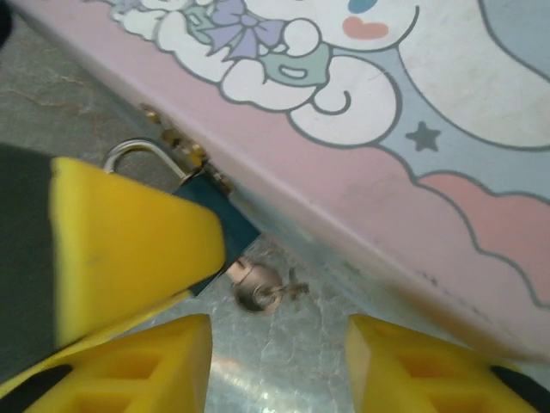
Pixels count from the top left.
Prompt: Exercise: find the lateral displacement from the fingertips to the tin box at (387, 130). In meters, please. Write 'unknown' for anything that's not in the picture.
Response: 0.02 to the right

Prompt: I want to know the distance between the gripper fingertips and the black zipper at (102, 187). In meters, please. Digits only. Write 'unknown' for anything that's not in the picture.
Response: unknown

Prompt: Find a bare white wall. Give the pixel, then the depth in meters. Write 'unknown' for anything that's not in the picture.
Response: unknown

